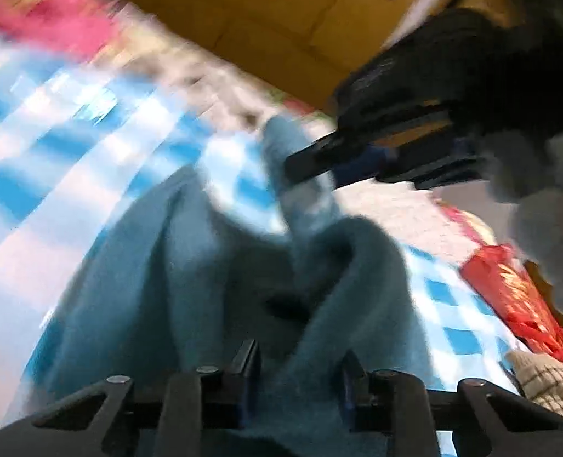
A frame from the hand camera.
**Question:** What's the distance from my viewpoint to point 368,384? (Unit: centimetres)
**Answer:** It's 10.3 centimetres away.

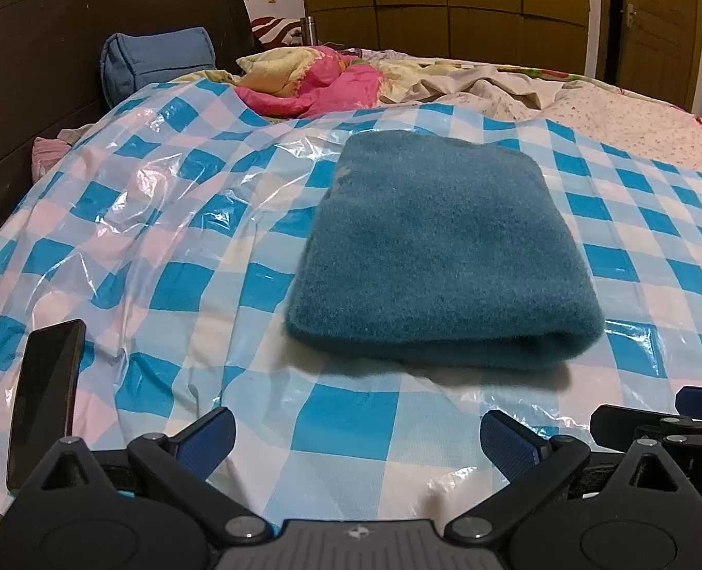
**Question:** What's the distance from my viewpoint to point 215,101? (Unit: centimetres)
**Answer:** It's 58.6 centimetres away.

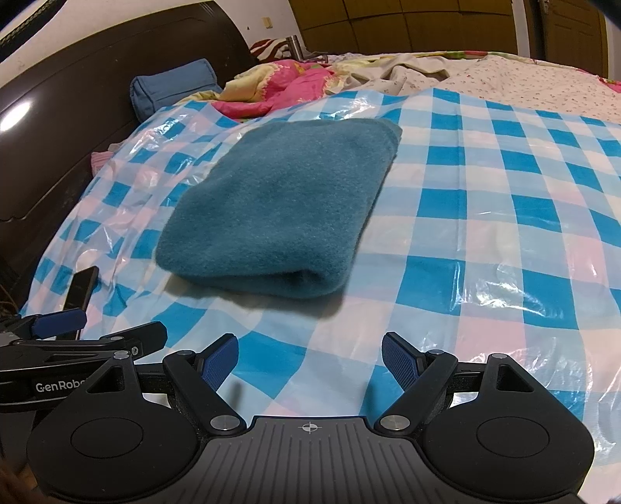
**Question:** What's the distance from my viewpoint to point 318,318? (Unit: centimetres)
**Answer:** It's 23.3 centimetres away.

